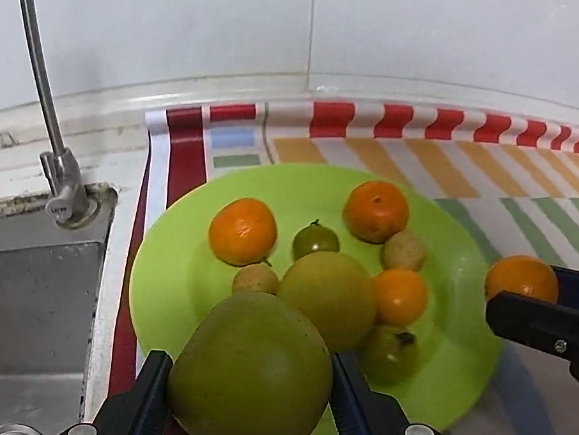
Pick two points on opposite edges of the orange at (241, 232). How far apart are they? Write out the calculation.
Real size ≈ 4.0 cm
Edges: (209, 242), (275, 222)
Size in pixels = √((275 − 209)² + (242 − 222)²) = 69 px
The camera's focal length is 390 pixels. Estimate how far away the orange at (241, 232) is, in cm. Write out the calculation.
Distance = focal length × real size ÷ size in pixels = 390 × 4.0 ÷ 69 = 22.6 cm
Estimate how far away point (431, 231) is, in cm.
25.1
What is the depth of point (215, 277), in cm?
22.9
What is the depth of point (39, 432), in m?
0.360
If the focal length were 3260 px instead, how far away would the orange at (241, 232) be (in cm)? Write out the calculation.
Distance = focal length × real size ÷ size in pixels = 3260 × 4.0 ÷ 69 = 189.0 cm
